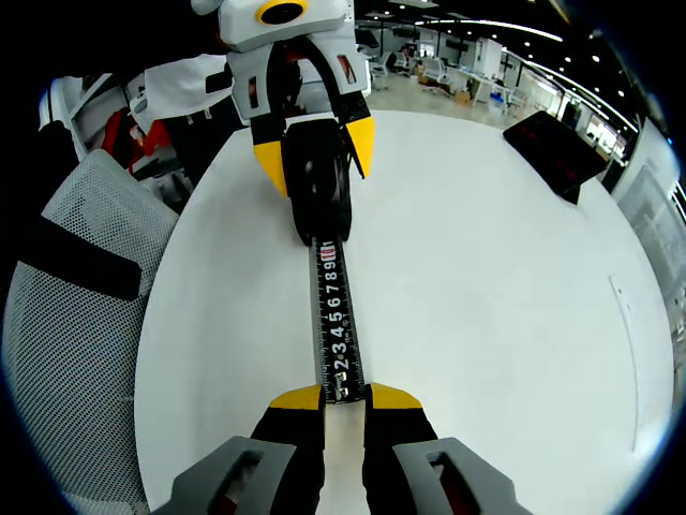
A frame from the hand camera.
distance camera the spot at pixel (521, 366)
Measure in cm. Depth: 11.8 cm.
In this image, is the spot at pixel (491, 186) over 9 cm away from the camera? yep
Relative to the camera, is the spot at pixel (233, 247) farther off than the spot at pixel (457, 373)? yep
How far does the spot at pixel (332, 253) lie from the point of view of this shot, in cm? That's 16.2 cm.
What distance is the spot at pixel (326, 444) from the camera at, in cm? I'd estimate 10.5 cm.
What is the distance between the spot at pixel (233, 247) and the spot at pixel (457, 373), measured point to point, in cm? About 19.9 cm.
